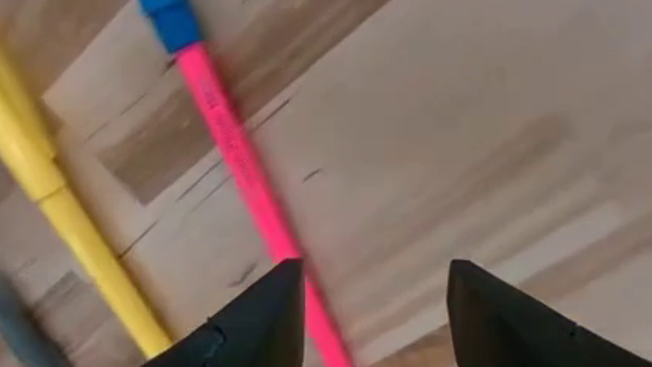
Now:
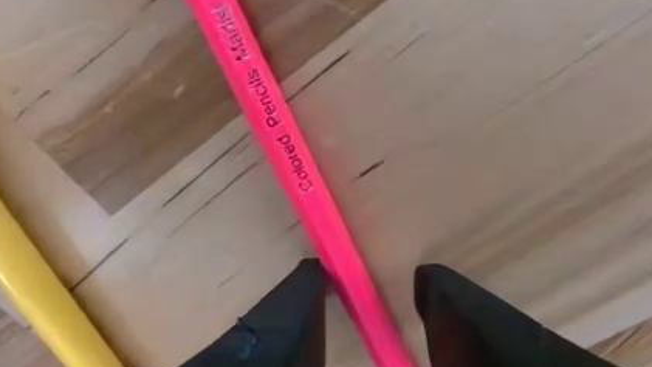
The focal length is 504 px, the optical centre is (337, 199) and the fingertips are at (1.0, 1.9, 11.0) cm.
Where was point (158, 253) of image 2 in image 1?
[176, 231]
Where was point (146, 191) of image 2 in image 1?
[167, 189]
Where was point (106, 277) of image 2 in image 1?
[142, 249]
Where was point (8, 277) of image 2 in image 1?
[79, 251]
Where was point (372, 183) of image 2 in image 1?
[313, 185]
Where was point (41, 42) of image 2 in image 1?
[101, 95]
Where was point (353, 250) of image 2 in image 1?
[290, 239]
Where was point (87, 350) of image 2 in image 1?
[128, 303]
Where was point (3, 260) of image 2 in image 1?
[76, 239]
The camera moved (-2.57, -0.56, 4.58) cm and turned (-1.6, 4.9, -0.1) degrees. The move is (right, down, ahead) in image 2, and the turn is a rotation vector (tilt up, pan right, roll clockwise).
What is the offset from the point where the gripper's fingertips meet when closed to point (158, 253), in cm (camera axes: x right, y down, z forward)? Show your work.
Match in image 1: (176, 231)
Lens distortion: small
With the camera's turn undone = (176, 231) rotated by (1.6, -4.9, 0.1) degrees = (127, 217)
Disparity in y = 217 - 253 = -36 px
Pixels from centre = 217 - 199 = 18 px
Depth = (focal length · move down - pixels from centre · move ahead) / disparity = (504 · (-0.56) - 18 · 4.58) / (-36) = (-282.24 - 82.44) / (-36) = -364.68 / (-36) = 10.1 cm
Right of the camera = (x - centre x) · depth / focal length = (158 - 337) · 10.1 / 504 = -3.6 cm
Down from the camera = (y - centre y) · depth / focal length = (253 - 199) · 10.1 / 504 = 1.1 cm
From the fingertips = (right, down, depth) - fingertips = (-3.6, 1.1, 10.1) - (1.0, 1.9, 11.0) = (-4.6, -0.8, -0.9) cm
Would closing now pinch that exact spot? maybe
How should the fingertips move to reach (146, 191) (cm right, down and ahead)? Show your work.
Match in image 1: (167, 189)
Lens distortion: small
With the camera's turn undone = (167, 189) rotated by (1.6, -4.9, 0.1) degrees = (117, 174)
Disparity in x = 117 - 146 = -29 px
Pixels from centre = 117 - 337 = -220 px
Depth = (focal length · move right - pixels from centre · move ahead) / disparity = (504 · (-2.57) - (-220) · 4.58) / (-29) = (-1295.28 - (-1007.6)) / (-29) = -287.68 / (-29) = 9.9 cm
Right of the camera = (x - centre x) · depth / focal length = (146 - 337) · 9.9 / 504 = -3.8 cm
Down from the camera = (y - centre y) · depth / focal length = (191 - 199) · 9.9 / 504 = -0.2 cm
From the fingertips = (right, down, depth) - fingertips = (-3.8, -0.2, 9.9) - (1.0, 1.9, 11.0) = (-4.8, -2.1, -1.1) cm
Would closing now pinch that exact spot? no
